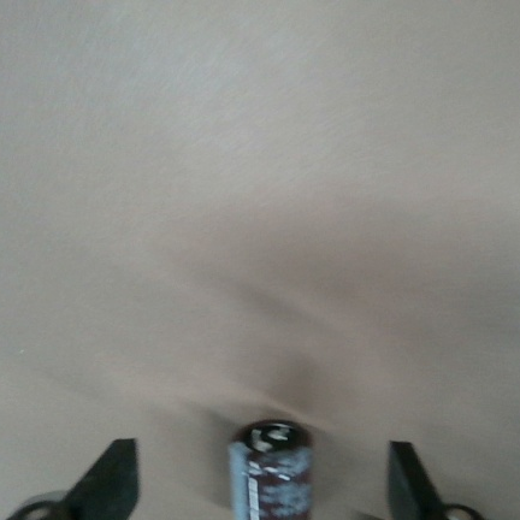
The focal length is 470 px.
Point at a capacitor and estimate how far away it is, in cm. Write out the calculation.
Location: (270, 451)
Edge pixels: (232, 495), (311, 495)
Size in pixels = 311 - 232 = 79 px
True size ≈ 2.9 cm
Depth = focal length · true size / size in pixels = 470 · 2.9 / 79 = 17.3 cm
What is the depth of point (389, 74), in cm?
15.8
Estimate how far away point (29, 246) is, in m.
0.186
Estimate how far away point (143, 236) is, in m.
0.180
